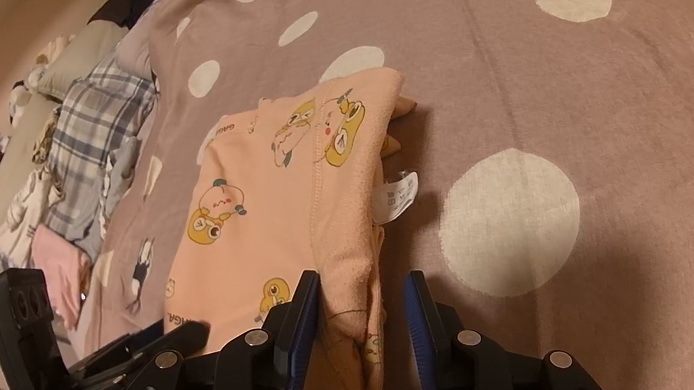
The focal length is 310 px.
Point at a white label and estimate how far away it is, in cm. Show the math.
Position in the image: (392, 200)
Edges: (389, 183), (402, 212)
Span in pixels = √((402 − 389)² + (212 − 183)²) = 32 px
True span ≈ 1.4 cm
Depth = focal length × true span ÷ span in pixels = 310 × 1.4 ÷ 32 = 13.6 cm
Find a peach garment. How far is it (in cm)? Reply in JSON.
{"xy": [291, 172], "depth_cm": 17.1}
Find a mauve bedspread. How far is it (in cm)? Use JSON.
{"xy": [562, 25], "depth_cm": 16.0}
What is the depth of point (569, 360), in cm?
6.3
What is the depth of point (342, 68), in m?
0.27
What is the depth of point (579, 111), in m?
0.13
